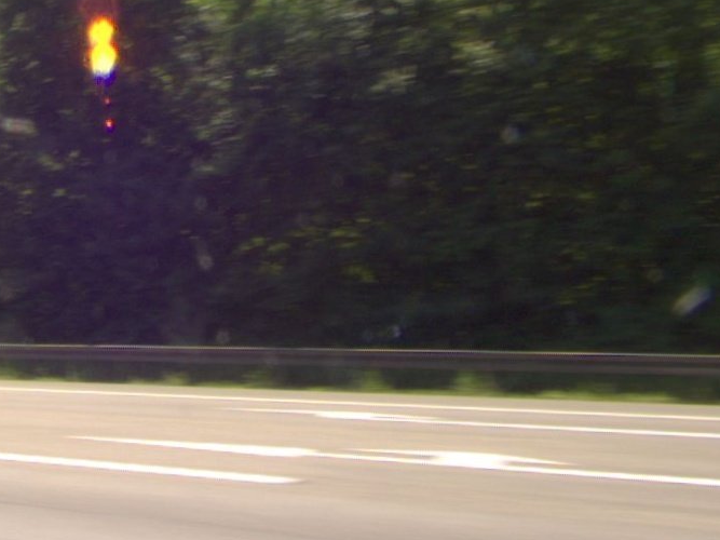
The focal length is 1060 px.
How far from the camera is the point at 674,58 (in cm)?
2771

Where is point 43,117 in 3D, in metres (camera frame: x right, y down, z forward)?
(-8.70, -4.12, 28.43)

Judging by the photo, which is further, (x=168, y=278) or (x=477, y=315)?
(x=168, y=278)

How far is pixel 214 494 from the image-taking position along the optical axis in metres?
8.55

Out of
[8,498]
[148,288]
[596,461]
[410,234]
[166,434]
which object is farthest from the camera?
[148,288]

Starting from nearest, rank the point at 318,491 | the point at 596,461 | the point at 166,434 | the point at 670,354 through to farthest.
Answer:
the point at 318,491 → the point at 596,461 → the point at 166,434 → the point at 670,354

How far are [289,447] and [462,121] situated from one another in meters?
14.1

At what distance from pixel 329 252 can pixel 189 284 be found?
3.93 meters

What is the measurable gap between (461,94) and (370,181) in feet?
9.27

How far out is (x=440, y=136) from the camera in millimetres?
24131

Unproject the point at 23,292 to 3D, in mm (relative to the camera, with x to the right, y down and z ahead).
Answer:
(-9269, 589, 28305)

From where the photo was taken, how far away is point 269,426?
1357 centimetres

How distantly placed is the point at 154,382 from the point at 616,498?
14.1m

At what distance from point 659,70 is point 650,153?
7.47ft

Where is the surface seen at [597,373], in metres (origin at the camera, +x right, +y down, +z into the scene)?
(3.74, 1.64, 18.74)

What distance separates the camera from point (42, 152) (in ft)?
101

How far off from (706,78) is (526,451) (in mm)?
18126

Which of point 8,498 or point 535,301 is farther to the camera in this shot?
point 535,301

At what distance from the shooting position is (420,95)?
24373mm

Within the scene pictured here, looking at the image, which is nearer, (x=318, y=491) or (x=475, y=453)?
(x=318, y=491)

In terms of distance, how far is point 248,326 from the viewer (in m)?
26.8

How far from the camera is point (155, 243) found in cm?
2653

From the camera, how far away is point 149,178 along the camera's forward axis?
2710cm
